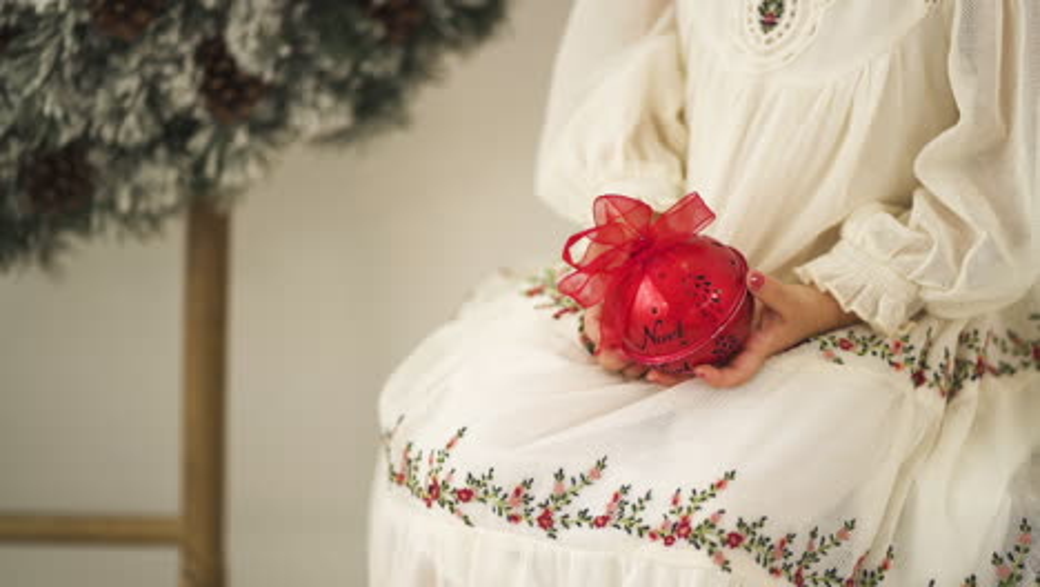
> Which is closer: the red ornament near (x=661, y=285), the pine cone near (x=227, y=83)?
the red ornament
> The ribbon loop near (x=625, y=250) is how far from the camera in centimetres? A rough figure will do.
about 88 cm
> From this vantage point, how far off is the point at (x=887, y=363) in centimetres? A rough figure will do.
about 91 cm
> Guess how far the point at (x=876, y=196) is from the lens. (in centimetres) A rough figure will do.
about 97 cm
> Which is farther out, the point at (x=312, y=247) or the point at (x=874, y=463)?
the point at (x=312, y=247)
